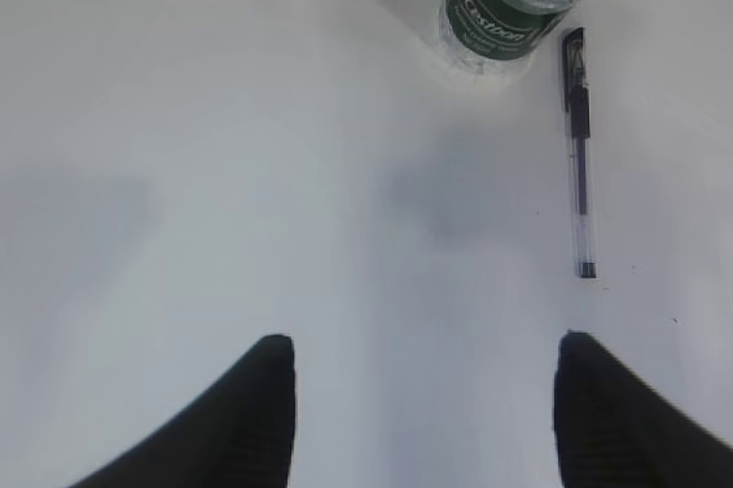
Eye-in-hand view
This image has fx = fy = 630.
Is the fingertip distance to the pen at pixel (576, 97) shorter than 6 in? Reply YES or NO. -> NO.
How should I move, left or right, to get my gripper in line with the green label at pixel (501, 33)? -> Right.
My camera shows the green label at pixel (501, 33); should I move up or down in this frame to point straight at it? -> Up.
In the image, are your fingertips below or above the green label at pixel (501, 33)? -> Below.
